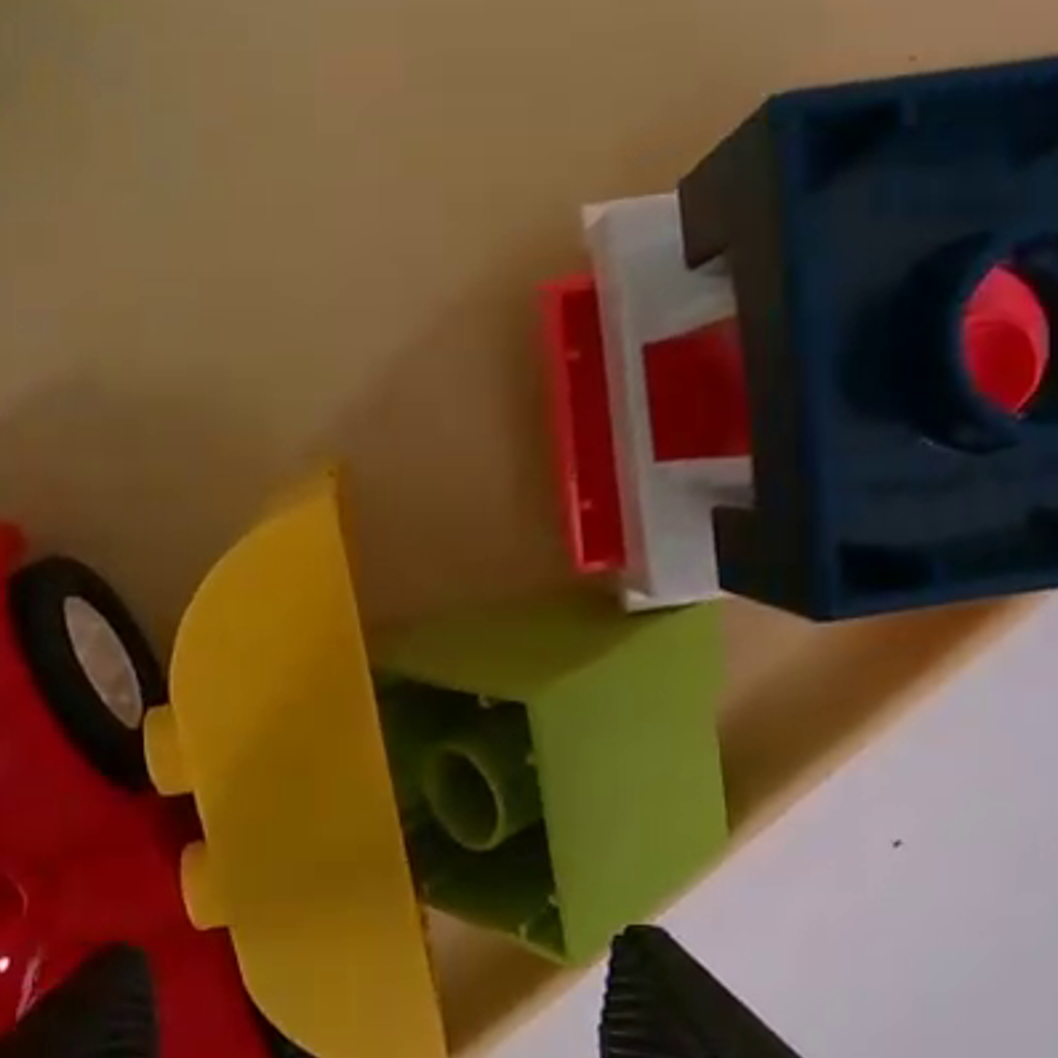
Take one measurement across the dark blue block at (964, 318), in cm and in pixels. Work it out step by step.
Real size ≈ 3.3 cm
Opposite edges: (940, 73), (993, 595)
Size in pixels = √((993 − 940)² + (595 − 73)²) = 525 px
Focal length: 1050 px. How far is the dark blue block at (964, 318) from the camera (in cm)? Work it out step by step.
Depth = focal length × real size ÷ size in pixels = 1050 × 3.3 ÷ 525 = 6.6 cm
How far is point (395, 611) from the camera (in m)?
0.132
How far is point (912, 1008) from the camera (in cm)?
15.0
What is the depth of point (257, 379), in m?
0.124
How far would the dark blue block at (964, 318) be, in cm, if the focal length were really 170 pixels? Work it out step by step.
Depth = focal length × real size ÷ size in pixels = 170 × 3.3 ÷ 525 = 1.1 cm
